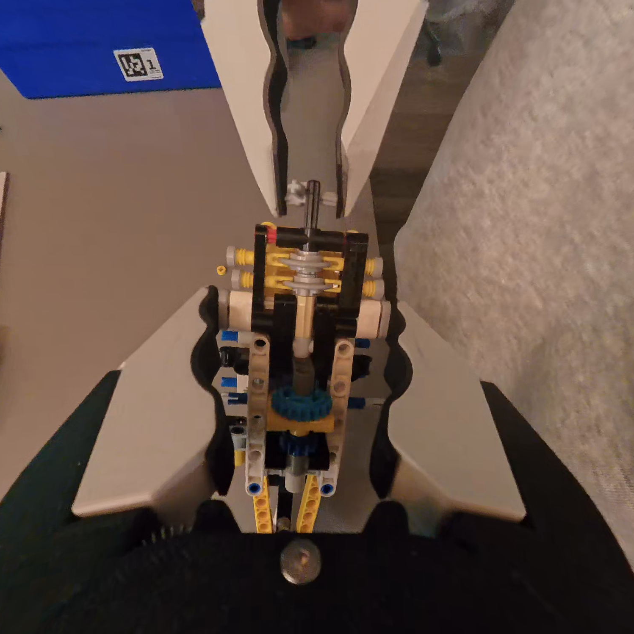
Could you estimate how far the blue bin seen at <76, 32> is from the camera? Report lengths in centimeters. approx. 32.6 cm
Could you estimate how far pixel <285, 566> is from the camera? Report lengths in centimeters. approx. 4.9 cm
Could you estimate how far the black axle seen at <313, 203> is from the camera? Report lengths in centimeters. approx. 12.6 cm
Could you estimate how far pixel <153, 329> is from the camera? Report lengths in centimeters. approx. 26.4 cm
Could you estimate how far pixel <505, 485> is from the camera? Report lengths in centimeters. approx. 6.4 cm
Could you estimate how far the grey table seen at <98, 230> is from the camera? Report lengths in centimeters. approx. 30.2 cm
